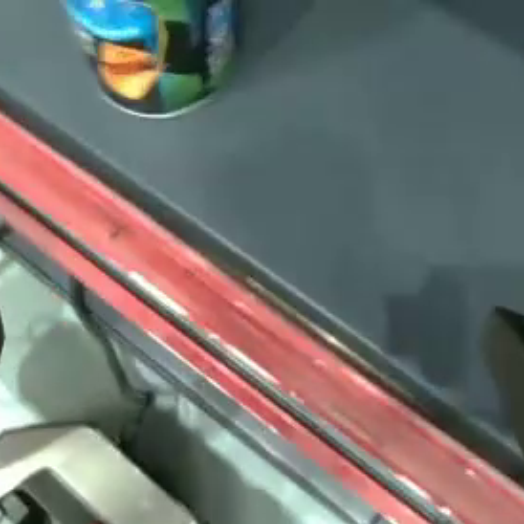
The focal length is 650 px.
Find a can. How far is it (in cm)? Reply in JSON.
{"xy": [155, 41], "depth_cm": 24.2}
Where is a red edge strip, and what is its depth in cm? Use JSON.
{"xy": [492, 505], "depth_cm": 24.4}
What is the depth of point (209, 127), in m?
0.279
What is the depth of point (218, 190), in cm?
27.2
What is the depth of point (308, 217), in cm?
26.6
